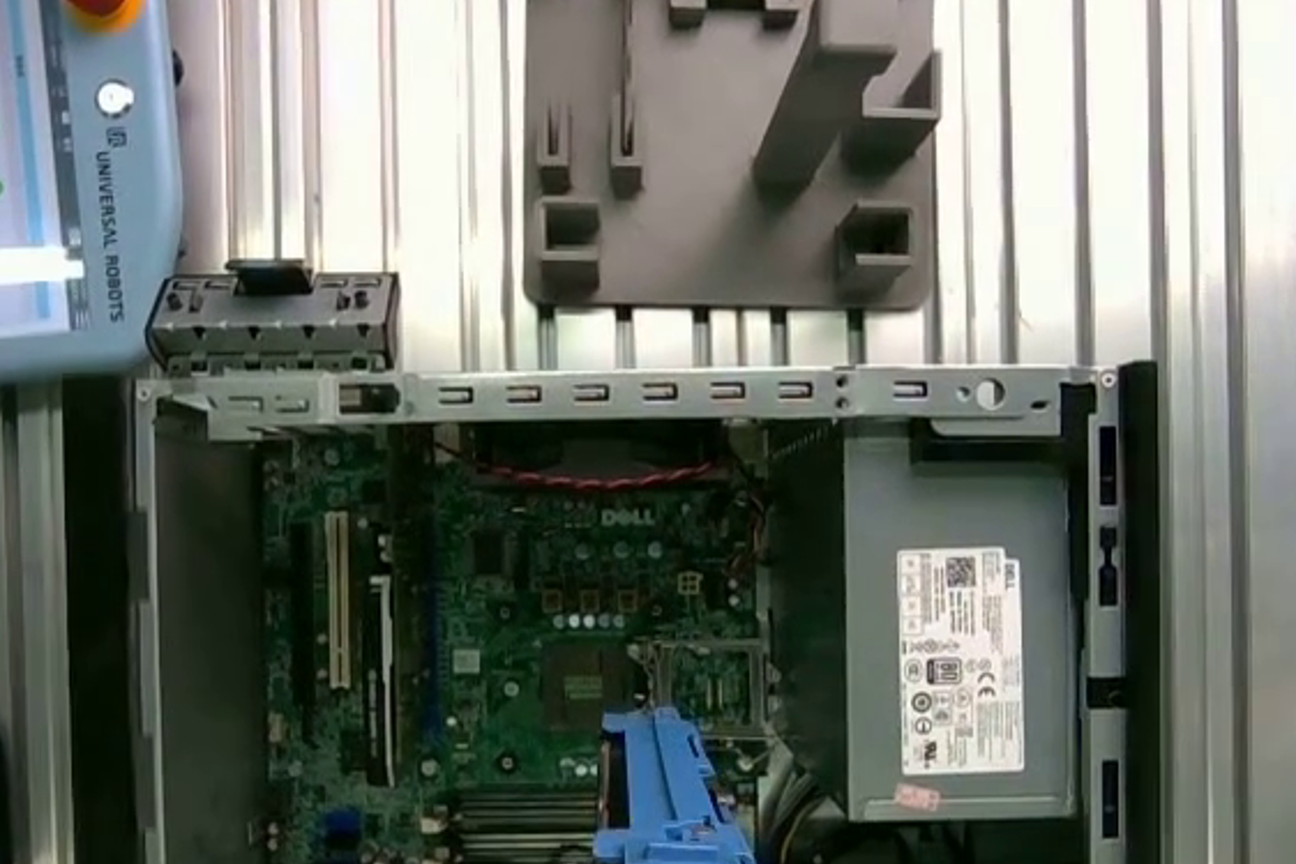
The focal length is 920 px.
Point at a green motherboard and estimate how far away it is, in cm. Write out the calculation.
Pixel: (464, 609)
Edges: (268, 693), (766, 686)
Size in pixels = √((766 − 268)² + (693 − 686)²) = 498 px
True size ≈ 24.4 cm
Depth = focal length × true size ÷ size in pixels = 920 × 24.4 ÷ 498 = 45.1 cm
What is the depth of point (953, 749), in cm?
31.2
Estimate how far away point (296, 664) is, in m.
0.45
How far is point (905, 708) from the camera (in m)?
0.31
